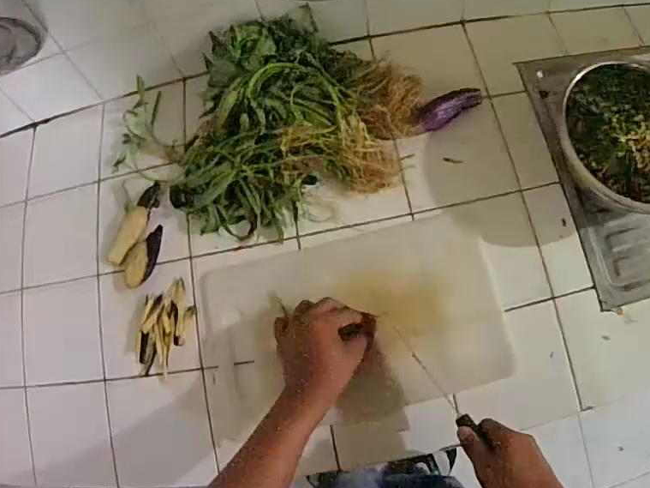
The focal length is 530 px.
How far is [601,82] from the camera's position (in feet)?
2.224

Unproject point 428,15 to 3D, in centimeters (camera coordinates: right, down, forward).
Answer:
(15.5, -35.0, 74.9)

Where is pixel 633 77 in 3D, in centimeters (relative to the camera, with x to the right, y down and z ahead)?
(45.3, -24.1, 65.7)

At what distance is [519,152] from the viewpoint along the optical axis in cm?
70.0

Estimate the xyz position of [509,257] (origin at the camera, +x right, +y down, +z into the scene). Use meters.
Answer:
(0.237, 0.019, 0.656)

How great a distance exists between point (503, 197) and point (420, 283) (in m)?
0.165

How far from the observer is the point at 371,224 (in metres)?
0.702

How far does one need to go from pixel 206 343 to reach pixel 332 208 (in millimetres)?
246

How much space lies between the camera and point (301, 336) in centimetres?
59.8

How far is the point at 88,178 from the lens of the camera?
0.789 m

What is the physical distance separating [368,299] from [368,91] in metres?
0.278

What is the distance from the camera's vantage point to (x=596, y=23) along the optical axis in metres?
0.735

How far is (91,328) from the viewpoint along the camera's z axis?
710 millimetres

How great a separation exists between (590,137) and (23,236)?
2.936 feet

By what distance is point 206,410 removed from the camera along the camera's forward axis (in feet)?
2.158

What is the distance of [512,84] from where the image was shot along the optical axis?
73.2 centimetres
